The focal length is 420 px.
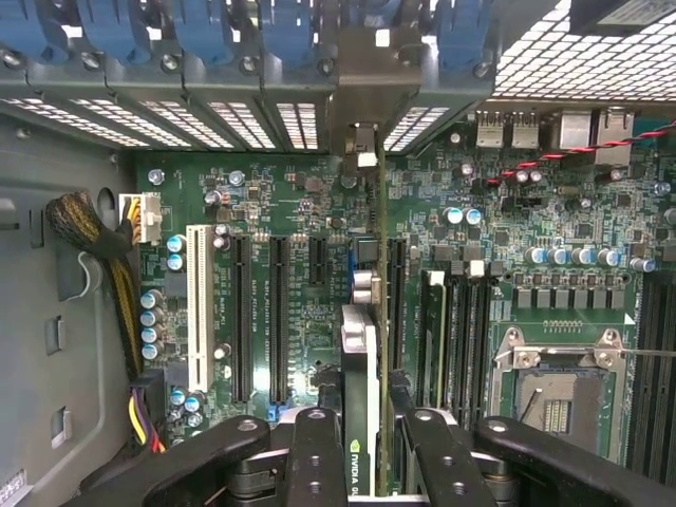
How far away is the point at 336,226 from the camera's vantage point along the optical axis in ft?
0.721

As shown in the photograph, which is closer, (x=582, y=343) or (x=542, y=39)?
(x=542, y=39)

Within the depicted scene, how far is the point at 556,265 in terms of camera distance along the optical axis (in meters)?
0.226

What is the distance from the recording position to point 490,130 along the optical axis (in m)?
0.204

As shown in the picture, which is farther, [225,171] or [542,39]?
[225,171]

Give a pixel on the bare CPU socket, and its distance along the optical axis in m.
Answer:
(554, 397), 0.232 m

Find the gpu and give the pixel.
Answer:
[360,355]

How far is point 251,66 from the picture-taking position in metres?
0.107

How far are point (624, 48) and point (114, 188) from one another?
0.714 feet

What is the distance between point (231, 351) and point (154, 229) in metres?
0.075

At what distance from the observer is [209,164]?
21.7cm

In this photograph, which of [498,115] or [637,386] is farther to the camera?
[637,386]

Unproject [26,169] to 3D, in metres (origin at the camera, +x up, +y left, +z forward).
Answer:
(0.032, 0.110, 0.146)

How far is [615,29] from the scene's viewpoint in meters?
0.090

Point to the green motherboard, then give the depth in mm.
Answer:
(306, 211), 220 mm

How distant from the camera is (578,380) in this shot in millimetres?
232

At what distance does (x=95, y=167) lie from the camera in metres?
0.189

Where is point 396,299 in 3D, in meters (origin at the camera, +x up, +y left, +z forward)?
(-0.022, -0.032, 0.223)

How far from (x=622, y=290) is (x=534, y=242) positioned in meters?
0.056

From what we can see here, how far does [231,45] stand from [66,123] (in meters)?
0.084
